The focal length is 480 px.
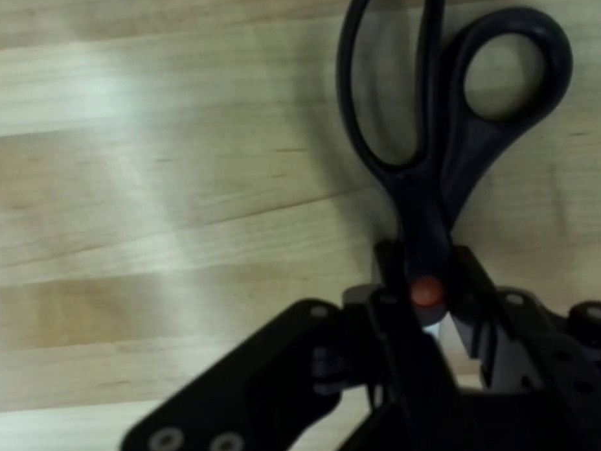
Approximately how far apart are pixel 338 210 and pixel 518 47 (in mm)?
79

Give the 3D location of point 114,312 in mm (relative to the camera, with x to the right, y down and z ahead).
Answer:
(-70, 33, 188)

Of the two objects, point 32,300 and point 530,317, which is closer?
point 530,317

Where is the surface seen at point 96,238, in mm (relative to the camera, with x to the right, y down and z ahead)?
(-74, 5, 179)

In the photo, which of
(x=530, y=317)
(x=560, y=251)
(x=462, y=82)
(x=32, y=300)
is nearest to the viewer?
(x=530, y=317)

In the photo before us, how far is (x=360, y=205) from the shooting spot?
0.17 meters

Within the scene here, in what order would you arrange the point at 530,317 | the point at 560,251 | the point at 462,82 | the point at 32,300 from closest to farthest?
the point at 530,317
the point at 462,82
the point at 560,251
the point at 32,300

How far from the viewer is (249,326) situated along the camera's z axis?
185 millimetres

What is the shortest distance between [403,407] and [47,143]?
0.15m

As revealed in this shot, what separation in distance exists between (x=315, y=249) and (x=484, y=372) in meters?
0.07

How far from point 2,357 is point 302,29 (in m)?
0.17

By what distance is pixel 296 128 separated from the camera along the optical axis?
0.530 feet

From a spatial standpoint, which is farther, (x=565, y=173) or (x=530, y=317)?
(x=565, y=173)

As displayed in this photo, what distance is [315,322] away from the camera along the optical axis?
113mm

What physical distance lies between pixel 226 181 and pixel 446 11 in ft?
0.30

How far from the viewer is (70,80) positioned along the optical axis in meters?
0.16

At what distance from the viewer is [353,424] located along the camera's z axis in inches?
7.74

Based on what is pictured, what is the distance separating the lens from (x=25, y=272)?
0.18 metres

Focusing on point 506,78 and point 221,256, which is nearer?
point 506,78

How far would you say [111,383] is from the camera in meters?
0.20

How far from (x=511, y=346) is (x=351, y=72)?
94 mm

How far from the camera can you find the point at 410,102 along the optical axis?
0.512 ft

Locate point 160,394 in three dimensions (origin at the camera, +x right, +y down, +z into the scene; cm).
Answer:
(-5.6, 6.8, 19.8)
